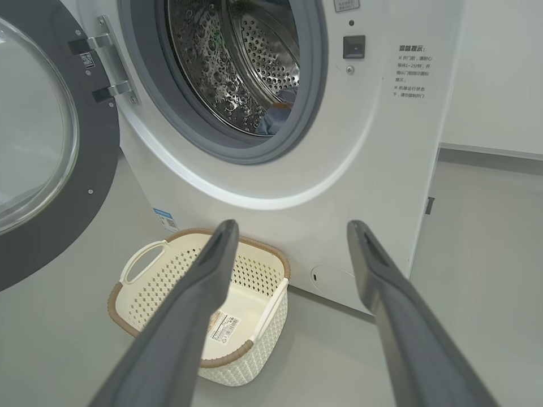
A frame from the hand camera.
> How far is it from the steel drum seen at [237, 68] over to the clothes seen at [274, 119]? A rough figure will do.
Around 29cm
> Distance of the spot at [250, 305] relative to the spot at [317, 330]? A rough figure will do.
Around 15cm
> So how far away from us is the steel drum seen at [237, 68] in this picture? A rough figure will do.
Around 75cm
> Is the spot at [521, 100] nearer to the camera than the clothes seen at [274, 119], or the other way round?
The clothes seen at [274, 119]
> From the camera's point of view, is the spot at [261, 249] more than 30cm away? Return a boolean.
True
